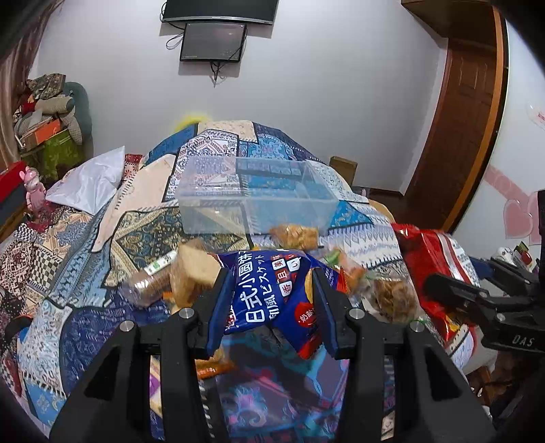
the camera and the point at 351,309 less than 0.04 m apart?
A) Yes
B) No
B)
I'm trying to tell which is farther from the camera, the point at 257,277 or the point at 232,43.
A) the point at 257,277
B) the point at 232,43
B)
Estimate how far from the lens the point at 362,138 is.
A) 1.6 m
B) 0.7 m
A)
